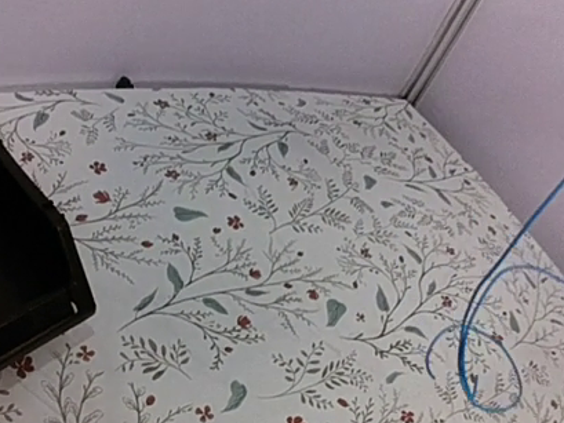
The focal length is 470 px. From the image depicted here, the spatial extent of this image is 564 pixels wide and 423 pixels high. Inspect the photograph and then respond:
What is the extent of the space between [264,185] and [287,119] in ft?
0.510

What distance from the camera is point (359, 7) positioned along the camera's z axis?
676 millimetres

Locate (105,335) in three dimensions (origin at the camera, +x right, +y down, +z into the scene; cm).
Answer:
(-12.6, 8.8, 31.1)

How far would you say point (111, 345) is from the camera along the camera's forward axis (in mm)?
308

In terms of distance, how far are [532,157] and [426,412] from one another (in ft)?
1.749

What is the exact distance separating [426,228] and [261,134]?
236 mm

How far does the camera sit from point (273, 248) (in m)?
0.439

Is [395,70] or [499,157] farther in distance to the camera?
[395,70]

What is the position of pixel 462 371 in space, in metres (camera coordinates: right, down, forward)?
(0.178, 0.155, 0.420)

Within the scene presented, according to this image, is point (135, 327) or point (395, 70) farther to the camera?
point (395, 70)

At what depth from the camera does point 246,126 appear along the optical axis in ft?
1.878

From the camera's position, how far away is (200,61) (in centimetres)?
61.3

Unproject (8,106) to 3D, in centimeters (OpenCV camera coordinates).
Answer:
(-28.9, -11.4, 43.5)

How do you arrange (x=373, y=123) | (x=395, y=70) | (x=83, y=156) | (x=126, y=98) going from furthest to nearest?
(x=395, y=70) → (x=373, y=123) → (x=126, y=98) → (x=83, y=156)

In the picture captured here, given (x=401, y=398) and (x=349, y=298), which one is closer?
(x=401, y=398)

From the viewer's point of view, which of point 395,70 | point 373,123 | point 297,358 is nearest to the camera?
point 297,358

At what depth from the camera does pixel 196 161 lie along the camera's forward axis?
486 millimetres

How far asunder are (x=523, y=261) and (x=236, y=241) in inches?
17.12

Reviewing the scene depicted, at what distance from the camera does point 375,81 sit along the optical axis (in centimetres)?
83.5

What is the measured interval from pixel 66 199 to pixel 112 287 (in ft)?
0.327

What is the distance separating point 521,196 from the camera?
0.743 metres

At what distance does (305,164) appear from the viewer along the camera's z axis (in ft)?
1.842

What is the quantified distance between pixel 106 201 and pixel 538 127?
67.5 centimetres
